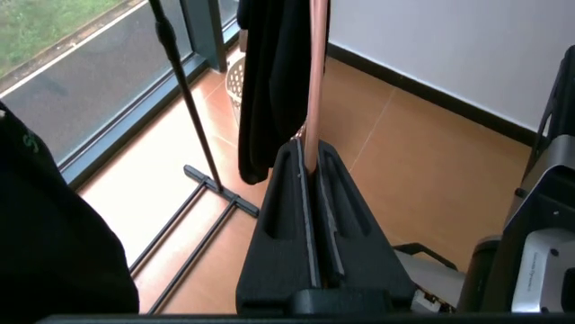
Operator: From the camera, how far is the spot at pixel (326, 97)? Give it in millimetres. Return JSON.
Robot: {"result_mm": 1546}
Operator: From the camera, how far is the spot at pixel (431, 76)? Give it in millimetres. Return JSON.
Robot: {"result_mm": 1461}
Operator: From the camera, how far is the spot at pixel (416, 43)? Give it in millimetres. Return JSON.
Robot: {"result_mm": 1388}
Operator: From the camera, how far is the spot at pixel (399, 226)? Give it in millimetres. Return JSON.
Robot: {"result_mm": 1191}
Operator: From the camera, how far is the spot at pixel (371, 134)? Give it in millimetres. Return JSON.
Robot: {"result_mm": 1419}
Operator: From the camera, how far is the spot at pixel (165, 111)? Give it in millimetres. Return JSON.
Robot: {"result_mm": 1402}
